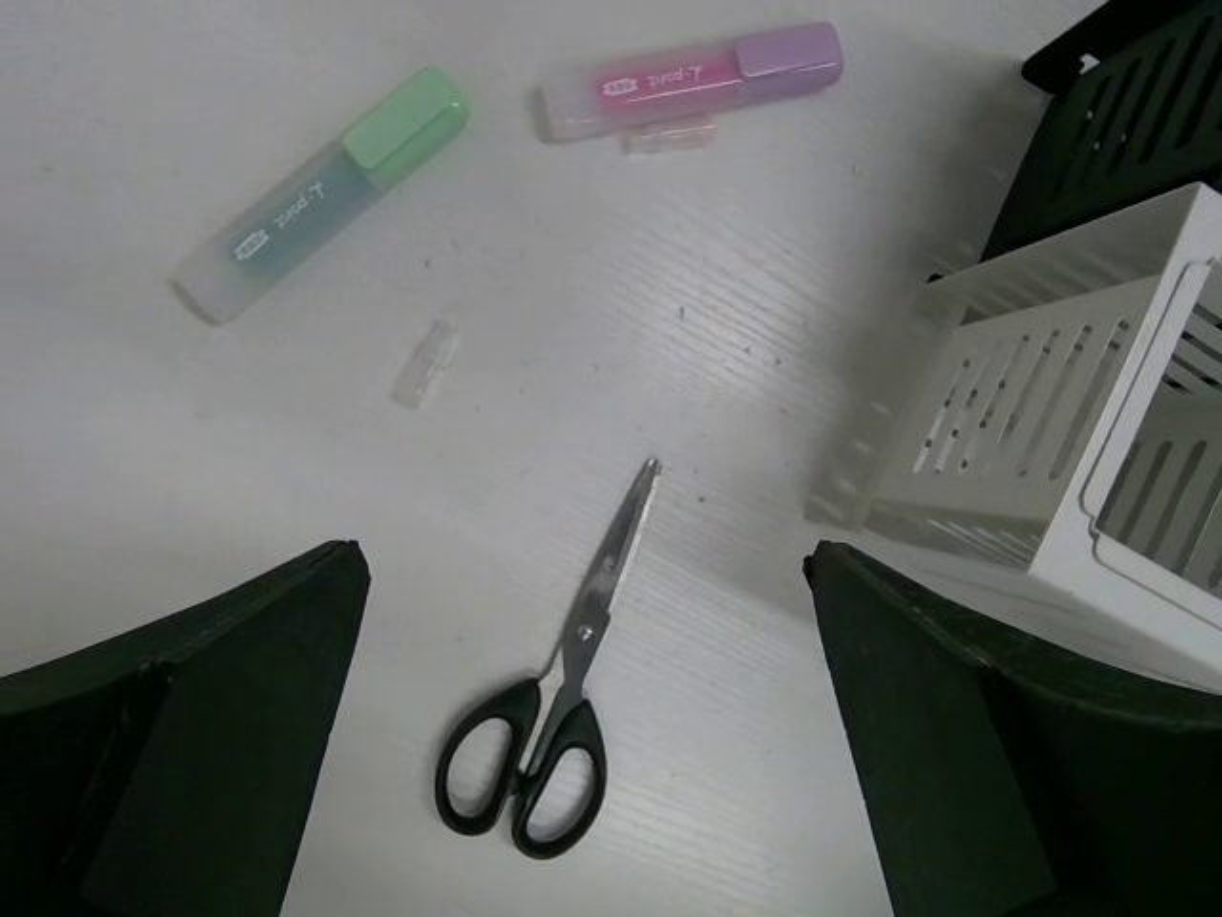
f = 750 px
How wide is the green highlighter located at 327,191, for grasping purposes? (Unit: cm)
2.5

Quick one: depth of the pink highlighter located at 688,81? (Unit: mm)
275

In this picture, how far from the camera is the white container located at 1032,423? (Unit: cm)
20.9

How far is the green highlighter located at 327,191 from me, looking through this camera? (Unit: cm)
25.7

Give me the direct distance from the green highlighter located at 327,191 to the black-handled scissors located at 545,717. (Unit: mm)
206

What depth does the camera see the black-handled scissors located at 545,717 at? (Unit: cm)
28.6

